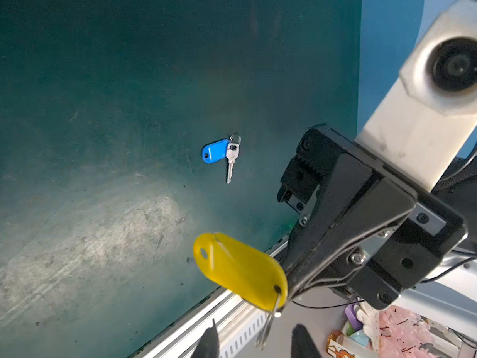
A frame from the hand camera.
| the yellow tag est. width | 1.9 cm |
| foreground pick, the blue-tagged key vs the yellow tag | The yellow tag |
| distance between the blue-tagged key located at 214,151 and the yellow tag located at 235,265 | 24.5 cm |
